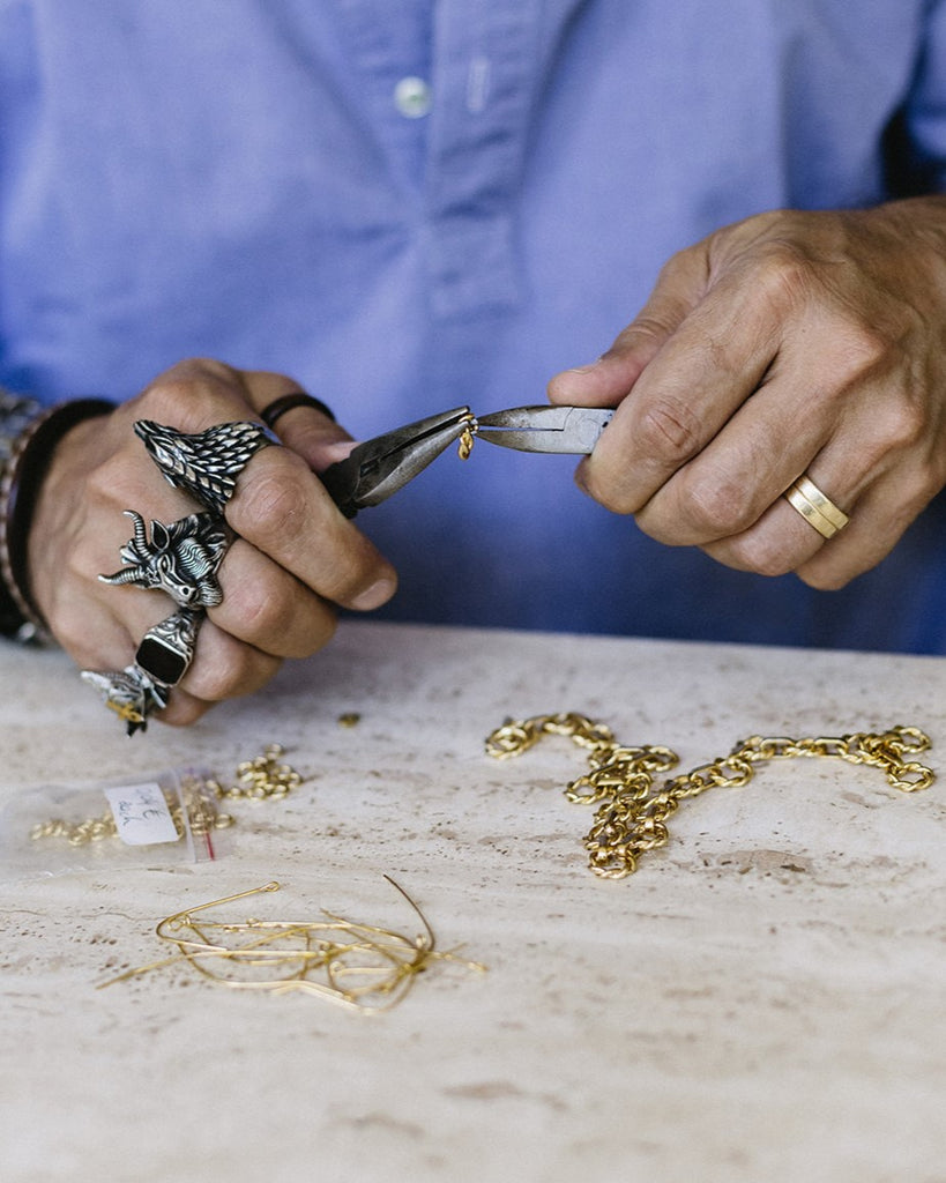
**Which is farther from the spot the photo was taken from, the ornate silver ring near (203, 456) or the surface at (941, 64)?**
The surface at (941, 64)

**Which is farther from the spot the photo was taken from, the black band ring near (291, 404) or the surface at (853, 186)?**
The surface at (853, 186)

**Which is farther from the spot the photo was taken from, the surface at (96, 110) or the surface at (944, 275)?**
The surface at (96, 110)

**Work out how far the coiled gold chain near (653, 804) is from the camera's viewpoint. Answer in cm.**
~48.1 cm

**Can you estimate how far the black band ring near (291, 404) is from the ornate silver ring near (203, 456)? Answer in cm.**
~6.2 cm

